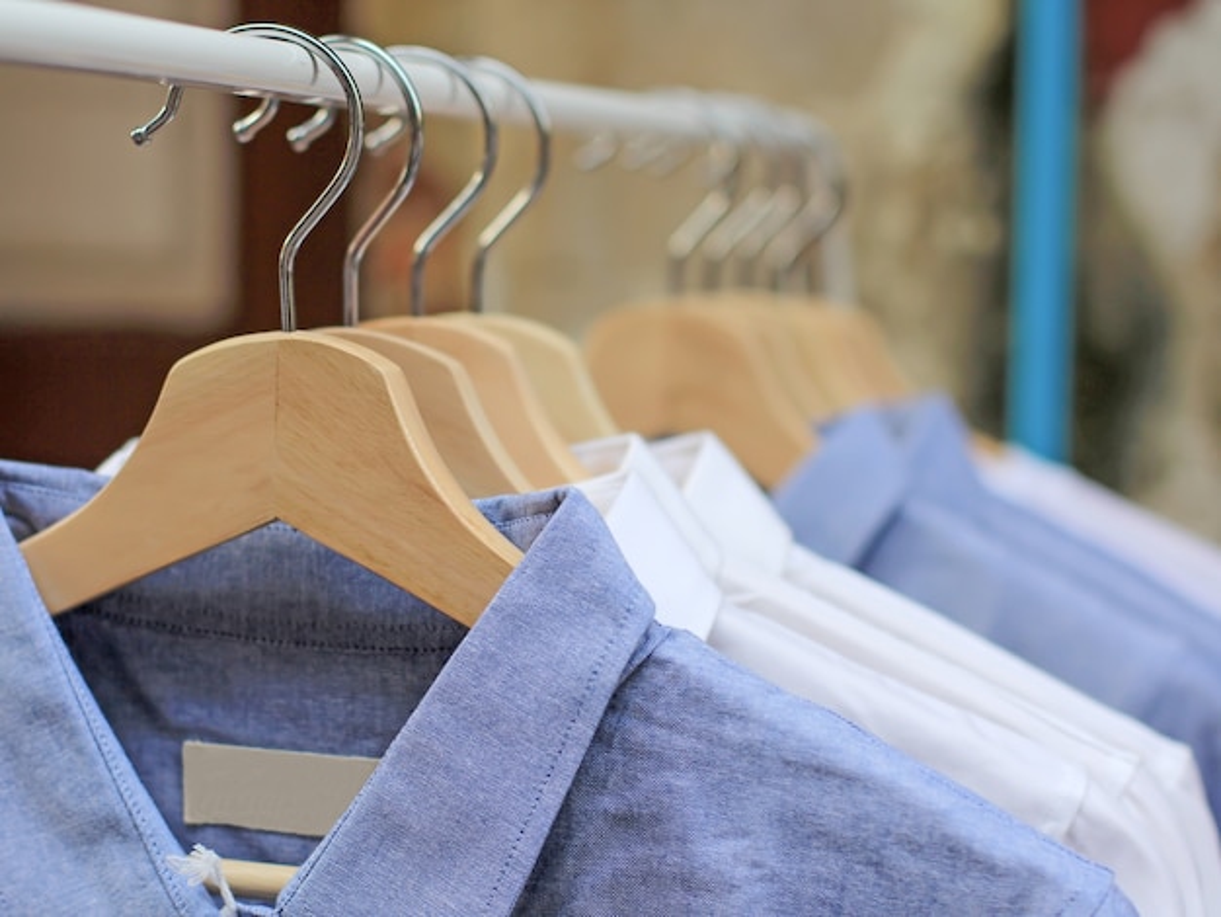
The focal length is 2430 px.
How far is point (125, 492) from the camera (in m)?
0.821
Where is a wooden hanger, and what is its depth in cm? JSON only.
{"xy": [283, 465], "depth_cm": 79.8}
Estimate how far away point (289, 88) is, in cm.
81.4
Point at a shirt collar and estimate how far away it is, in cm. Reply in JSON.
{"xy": [654, 531], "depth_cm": 82.5}
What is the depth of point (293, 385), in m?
0.793
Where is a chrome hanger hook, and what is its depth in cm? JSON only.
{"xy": [334, 182], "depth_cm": 83.7}
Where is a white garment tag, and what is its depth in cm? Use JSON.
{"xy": [268, 787], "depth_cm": 86.7}
